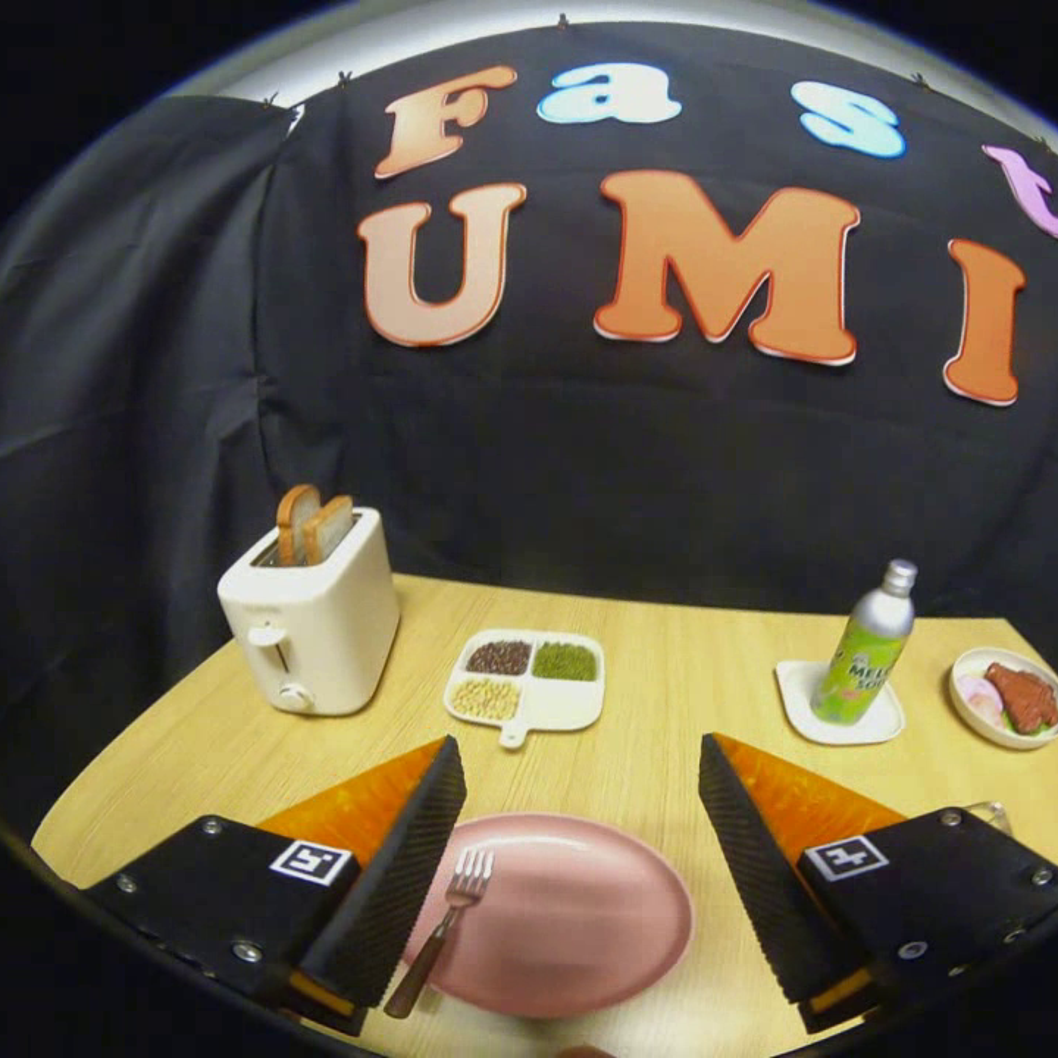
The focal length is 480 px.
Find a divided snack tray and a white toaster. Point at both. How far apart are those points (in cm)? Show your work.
Divided snack tray: pixel (529, 703), depth ≈ 44.2 cm
White toaster: pixel (313, 614), depth ≈ 34.8 cm
Offset in the image plane ≈ 20.1 cm
Depth offset = 44.2 - 34.8 = 9.4 cm
Straight-line distance = √(offset in the image plane² + depth offset²) = √(20.1² + 9.4²) = 22.2 cm
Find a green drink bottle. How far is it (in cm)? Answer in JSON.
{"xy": [875, 637], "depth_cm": 35.7}
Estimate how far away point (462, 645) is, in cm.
55.0
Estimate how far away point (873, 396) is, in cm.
53.8
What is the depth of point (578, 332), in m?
0.598
